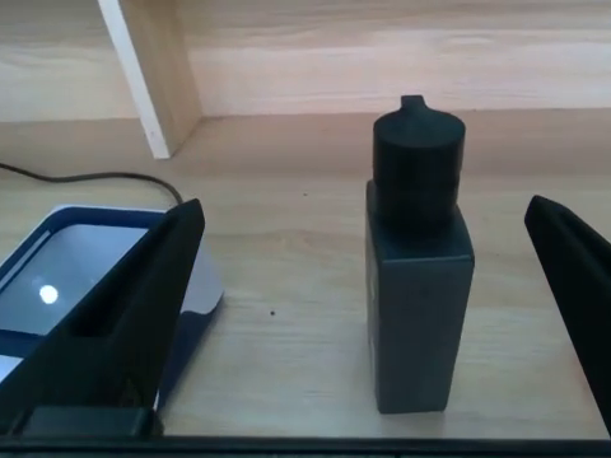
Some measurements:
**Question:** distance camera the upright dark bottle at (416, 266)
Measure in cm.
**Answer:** 13.4

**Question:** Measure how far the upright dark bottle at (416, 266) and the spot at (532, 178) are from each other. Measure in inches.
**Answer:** 10.0

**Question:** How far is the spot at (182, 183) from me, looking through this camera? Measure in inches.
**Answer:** 15.1

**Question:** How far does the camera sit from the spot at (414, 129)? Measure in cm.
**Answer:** 12.8

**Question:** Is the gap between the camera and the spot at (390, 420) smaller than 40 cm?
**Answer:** Yes.

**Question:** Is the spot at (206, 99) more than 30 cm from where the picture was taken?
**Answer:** Yes.

